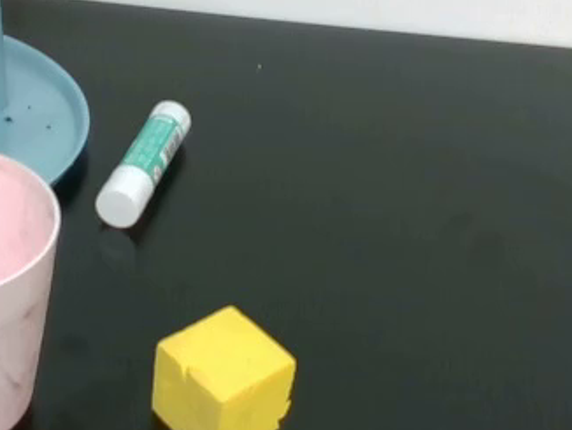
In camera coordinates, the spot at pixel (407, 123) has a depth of 55.0 centimeters.
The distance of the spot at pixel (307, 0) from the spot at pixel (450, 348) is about 26.5 centimeters.
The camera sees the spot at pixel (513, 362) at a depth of 42.1 centimeters.
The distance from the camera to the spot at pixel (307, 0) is 61.5 centimeters.
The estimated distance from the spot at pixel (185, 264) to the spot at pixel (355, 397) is 9.2 centimeters.
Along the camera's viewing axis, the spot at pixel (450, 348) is 42.1 centimeters out.
